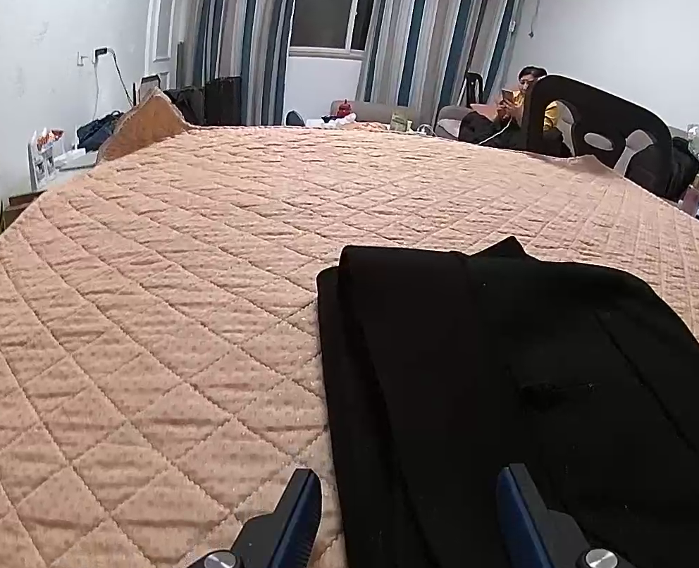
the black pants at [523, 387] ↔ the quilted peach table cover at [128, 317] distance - 18cm
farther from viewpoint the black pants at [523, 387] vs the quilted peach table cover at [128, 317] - the quilted peach table cover
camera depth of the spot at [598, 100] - 72cm
